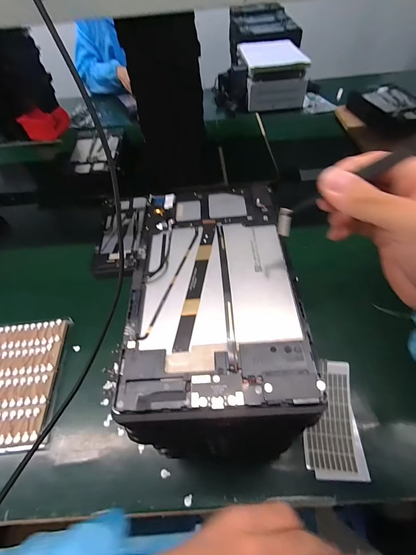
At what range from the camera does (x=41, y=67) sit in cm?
104.2

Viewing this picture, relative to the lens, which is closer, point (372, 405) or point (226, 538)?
point (226, 538)

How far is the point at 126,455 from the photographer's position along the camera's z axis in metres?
0.395

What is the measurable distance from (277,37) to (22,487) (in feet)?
5.226

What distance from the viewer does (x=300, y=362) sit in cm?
19.4

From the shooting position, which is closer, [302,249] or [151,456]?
[151,456]

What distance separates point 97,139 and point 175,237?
76.1 cm

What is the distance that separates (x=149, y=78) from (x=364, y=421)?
77.0 cm

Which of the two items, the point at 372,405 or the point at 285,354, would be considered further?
the point at 372,405

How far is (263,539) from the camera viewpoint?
157 millimetres

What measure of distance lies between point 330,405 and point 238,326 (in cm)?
28.6

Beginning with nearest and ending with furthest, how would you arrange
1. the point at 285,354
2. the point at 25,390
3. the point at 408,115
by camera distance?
the point at 285,354 → the point at 25,390 → the point at 408,115

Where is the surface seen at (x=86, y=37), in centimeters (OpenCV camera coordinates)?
(-50.1, -99.3, 112.1)

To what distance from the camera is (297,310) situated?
224 mm

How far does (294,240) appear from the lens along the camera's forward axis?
0.486m

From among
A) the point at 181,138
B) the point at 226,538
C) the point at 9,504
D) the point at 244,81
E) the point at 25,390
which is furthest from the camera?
the point at 244,81

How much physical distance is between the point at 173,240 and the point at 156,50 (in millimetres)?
525

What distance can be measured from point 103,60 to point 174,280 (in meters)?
1.392

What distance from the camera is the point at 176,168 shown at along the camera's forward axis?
0.729 meters

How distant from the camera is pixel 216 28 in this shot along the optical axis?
4.753 feet

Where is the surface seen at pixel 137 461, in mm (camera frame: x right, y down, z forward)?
(-101, 263, 388)

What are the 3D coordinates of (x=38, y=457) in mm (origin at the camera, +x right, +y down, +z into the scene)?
(-243, 258, 389)

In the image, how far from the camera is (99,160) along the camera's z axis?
2.582 feet
